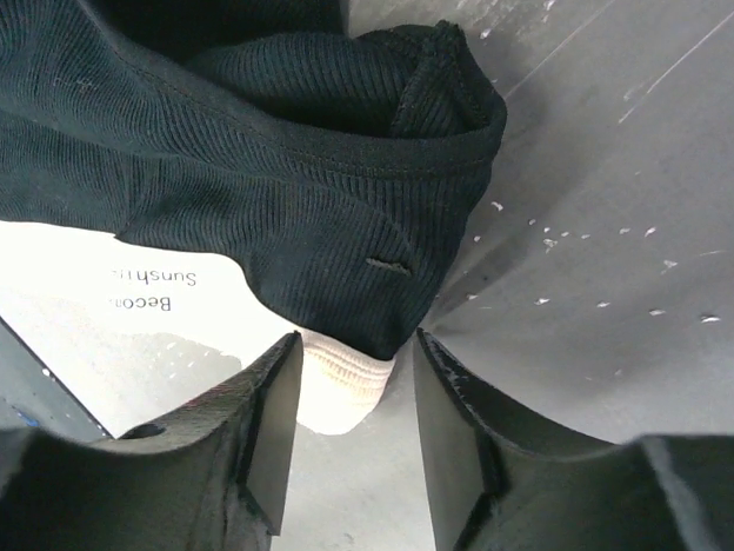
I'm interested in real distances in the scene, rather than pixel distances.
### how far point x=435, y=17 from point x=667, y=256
3.3 inches

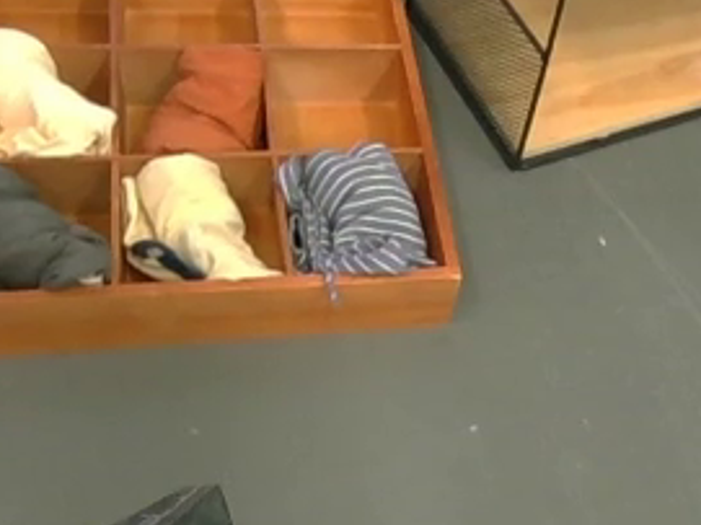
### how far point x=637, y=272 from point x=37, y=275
13.3 inches

